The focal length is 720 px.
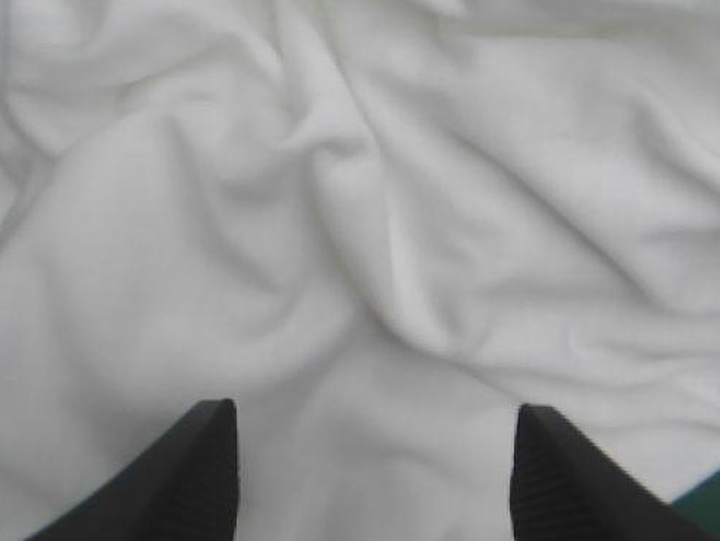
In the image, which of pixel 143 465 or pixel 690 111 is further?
pixel 690 111

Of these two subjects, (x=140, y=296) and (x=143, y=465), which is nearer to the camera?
(x=143, y=465)

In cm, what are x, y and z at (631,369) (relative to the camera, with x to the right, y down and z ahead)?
(6.3, 2.3, 16.7)

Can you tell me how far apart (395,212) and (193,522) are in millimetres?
71

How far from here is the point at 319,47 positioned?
14.0 cm

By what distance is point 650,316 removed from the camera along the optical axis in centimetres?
15.7

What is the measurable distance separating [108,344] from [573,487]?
89 millimetres

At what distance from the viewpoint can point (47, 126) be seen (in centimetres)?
14.3

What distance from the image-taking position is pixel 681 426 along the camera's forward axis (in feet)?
0.570

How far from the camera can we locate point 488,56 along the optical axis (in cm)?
13.5

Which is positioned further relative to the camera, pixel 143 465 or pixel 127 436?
pixel 127 436

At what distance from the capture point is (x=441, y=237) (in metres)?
0.146

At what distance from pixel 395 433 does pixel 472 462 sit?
0.019 meters

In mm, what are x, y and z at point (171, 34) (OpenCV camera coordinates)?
(-34, -43, 133)

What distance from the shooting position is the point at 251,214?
0.458ft

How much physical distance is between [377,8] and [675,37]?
2.20 inches

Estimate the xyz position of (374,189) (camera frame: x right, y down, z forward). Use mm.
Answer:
(3, -16, 138)

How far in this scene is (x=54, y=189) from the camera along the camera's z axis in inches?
5.35

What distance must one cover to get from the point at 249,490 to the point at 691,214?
0.348 ft

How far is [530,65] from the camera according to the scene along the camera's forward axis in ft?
0.442
